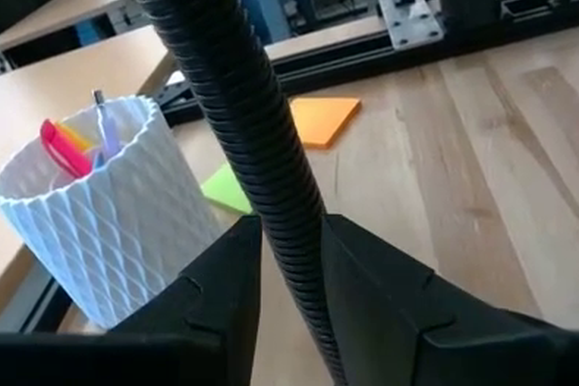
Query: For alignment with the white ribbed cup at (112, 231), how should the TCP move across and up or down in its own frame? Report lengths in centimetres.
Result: left: 9.4 centimetres, then down: 8.2 centimetres
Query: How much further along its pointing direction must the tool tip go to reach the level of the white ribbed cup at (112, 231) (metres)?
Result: approx. 0.149 metres
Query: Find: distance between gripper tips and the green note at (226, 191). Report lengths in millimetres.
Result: approx. 306 millimetres
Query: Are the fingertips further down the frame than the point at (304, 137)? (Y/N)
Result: Y
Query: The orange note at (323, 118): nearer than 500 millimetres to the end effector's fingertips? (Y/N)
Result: Y
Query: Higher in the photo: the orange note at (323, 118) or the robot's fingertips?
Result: the orange note at (323, 118)
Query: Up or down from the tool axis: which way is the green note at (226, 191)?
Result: down
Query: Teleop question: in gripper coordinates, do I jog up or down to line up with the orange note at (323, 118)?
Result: down
